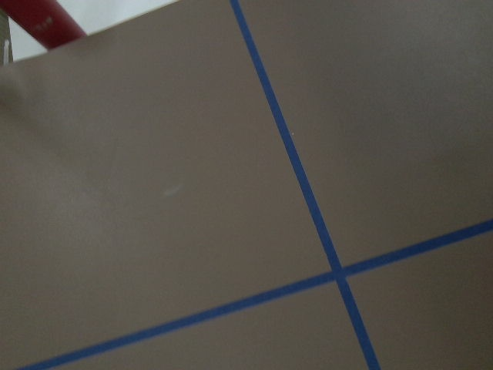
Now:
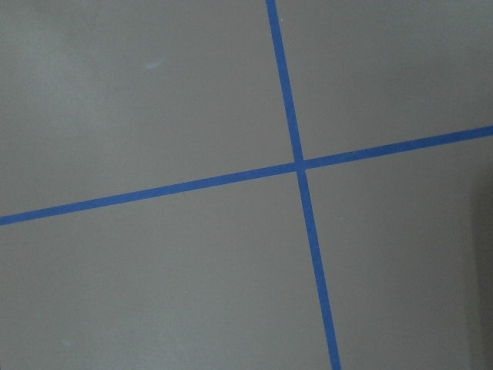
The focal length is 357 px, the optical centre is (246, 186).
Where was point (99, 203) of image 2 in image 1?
[122, 346]
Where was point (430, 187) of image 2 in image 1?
[490, 279]
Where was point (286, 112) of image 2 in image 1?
[313, 218]
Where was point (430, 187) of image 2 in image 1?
[489, 279]
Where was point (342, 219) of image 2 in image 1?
[399, 330]
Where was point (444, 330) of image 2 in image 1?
out of view
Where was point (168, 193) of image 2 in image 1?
[197, 324]
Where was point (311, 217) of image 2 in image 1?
[364, 333]
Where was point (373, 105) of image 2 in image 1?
[403, 200]
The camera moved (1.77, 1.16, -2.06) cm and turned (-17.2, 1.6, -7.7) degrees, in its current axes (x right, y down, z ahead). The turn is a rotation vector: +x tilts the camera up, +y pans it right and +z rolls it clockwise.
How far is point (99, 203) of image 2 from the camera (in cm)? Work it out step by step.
Same point in image 1: (122, 346)
Lens distortion: small
With the camera's turn undone = (122, 346) rotated by (17.2, -1.6, 7.7) degrees = (108, 214)
Shift in y = 214 - 203 = 11 px
Pixels from centre = 214 - 186 = 28 px
Depth = (focal length · move down - pixels from centre · move ahead) / shift = (357 · 1.16 - 28 · (-2.06)) / 11 = (414.12 - (-57.68)) / 11 = 471.8 / 11 = 42.9 cm
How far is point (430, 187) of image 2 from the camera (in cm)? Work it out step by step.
Same point in image 1: (490, 279)
Lens distortion: small
With the camera's turn undone = (490, 279) rotated by (17.2, -1.6, 7.7) degrees = (459, 199)
Shift in x = 459 - 430 = 29 px
Pixels from centre = 459 - 246 = 213 px
Depth = (focal length · move right - pixels from centre · move ahead) / shift = (357 · 1.77 - 213 · (-2.06)) / 29 = (631.89 - (-438.78)) / 29 = 1070.67 / 29 = 36.9 cm
